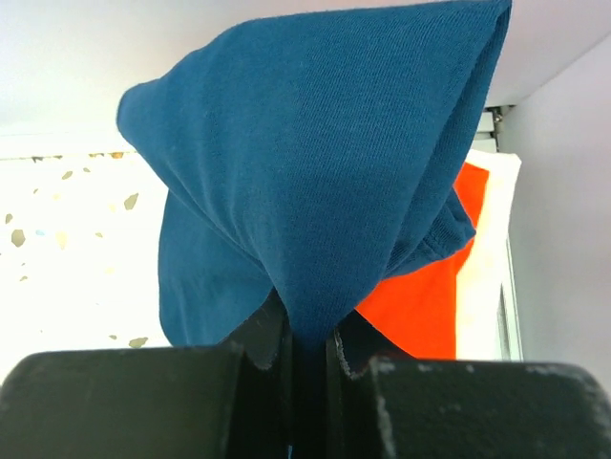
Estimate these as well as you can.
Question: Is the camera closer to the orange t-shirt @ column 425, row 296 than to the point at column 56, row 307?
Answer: Yes

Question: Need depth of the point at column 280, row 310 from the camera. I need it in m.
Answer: It's about 0.102 m away.

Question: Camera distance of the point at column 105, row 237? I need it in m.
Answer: That's 0.358 m.

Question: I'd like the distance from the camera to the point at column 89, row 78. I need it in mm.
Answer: 265 mm from the camera.

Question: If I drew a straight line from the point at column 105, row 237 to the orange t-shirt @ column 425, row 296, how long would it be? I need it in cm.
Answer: Around 29.7 cm, point to point.

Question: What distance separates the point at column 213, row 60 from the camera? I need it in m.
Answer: 0.114 m.

